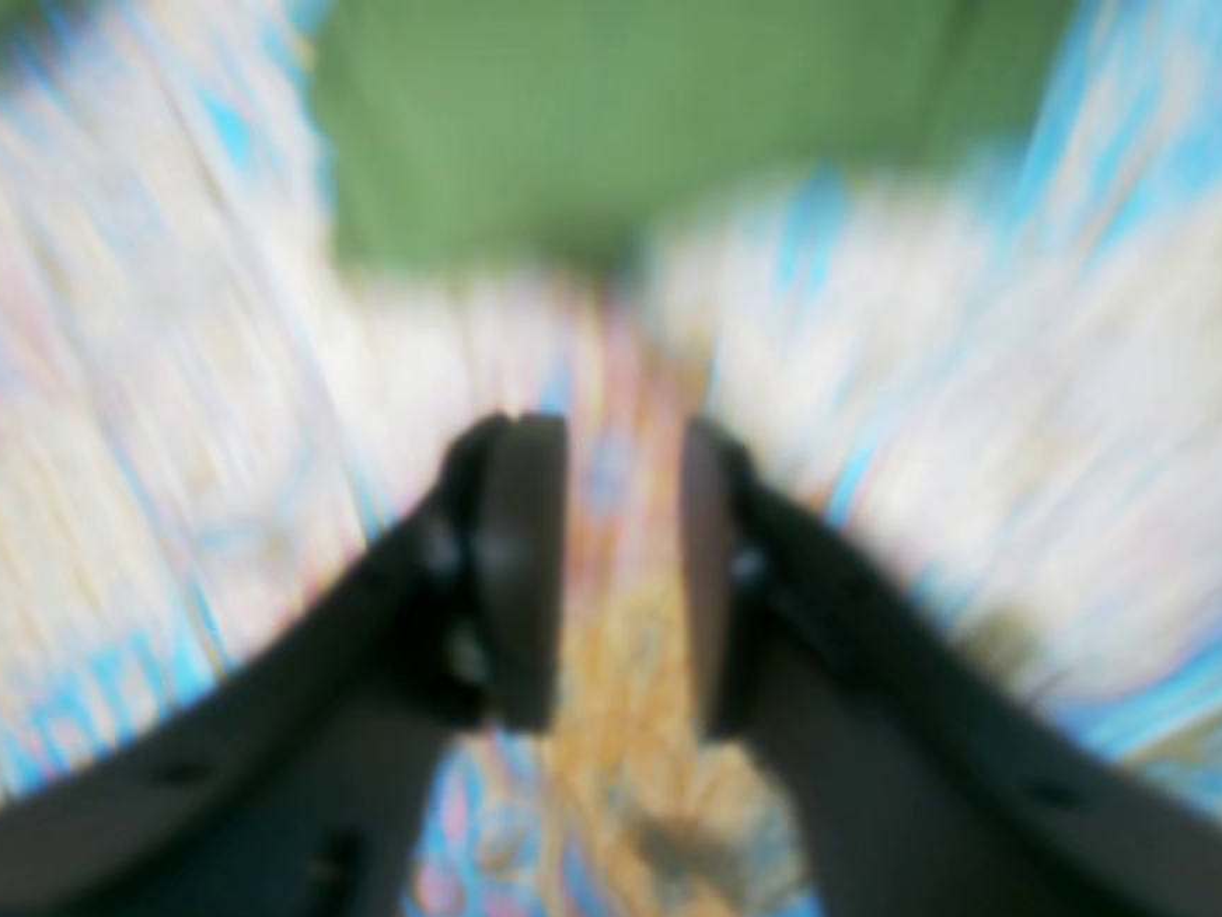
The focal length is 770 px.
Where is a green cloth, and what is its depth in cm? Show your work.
Pixel: (530, 121)
Edges: (325, 134), (1013, 134)
Span in the image = 1013 - 325 = 688 px
True span ≈ 22.8 cm
Distance = focal length · true span / span in the image = 770 · 22.8 / 688 = 25.5 cm
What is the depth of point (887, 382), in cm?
21.4
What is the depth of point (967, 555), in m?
0.199
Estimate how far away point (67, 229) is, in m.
0.318
